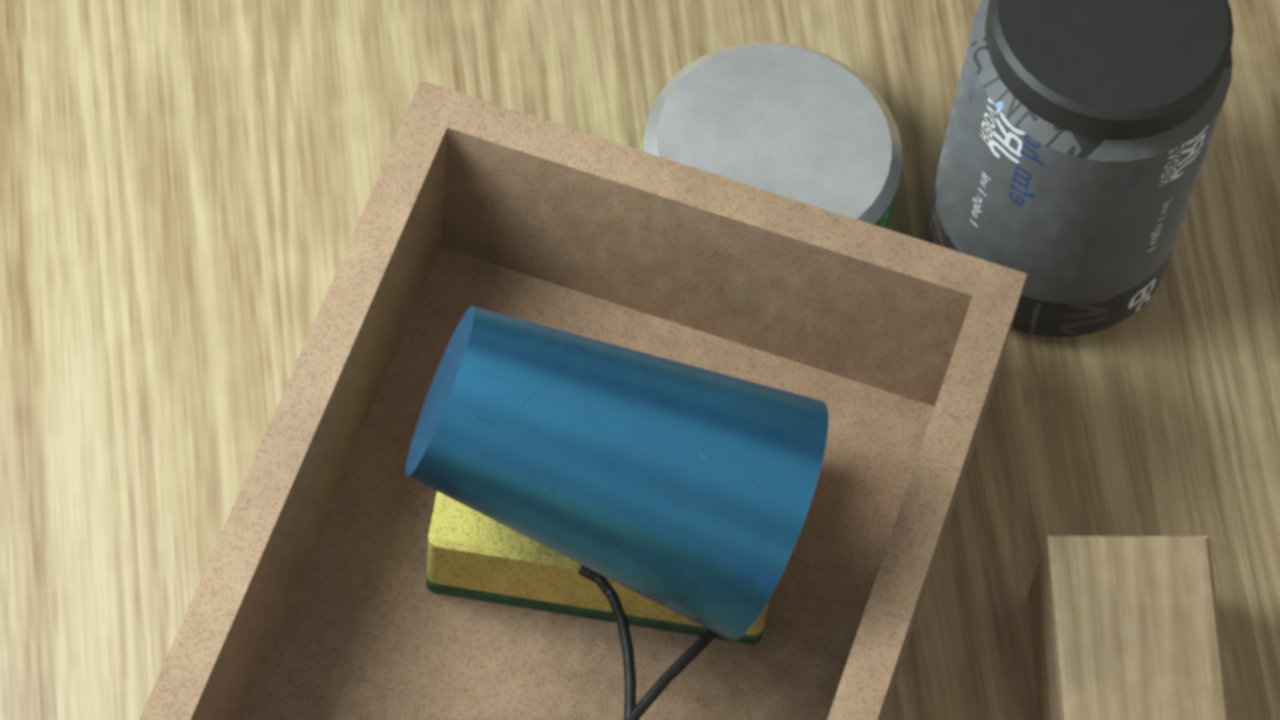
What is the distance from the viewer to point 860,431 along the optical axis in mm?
1315

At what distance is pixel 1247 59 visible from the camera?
1402 millimetres

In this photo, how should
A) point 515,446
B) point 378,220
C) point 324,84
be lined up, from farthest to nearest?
point 324,84 → point 378,220 → point 515,446

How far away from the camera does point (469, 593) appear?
1271mm

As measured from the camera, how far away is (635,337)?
1.327 metres

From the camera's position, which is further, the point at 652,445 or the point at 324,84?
the point at 324,84

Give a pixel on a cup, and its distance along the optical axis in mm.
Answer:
[625,462], 1174 mm

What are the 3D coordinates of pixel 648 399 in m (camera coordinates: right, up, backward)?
(0.002, -0.011, -1.181)

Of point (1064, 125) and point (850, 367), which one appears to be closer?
point (1064, 125)

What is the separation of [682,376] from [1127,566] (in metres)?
0.160

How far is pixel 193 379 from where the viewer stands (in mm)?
1311

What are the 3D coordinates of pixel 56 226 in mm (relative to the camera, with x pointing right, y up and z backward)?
(-191, 44, -1336)

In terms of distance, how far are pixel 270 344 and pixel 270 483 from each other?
0.118 metres

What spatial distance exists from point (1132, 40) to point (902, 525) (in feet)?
0.541

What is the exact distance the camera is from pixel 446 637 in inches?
49.94

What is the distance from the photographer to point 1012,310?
125.7 cm

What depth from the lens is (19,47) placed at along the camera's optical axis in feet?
4.495

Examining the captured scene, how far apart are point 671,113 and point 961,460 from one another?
6.87 inches
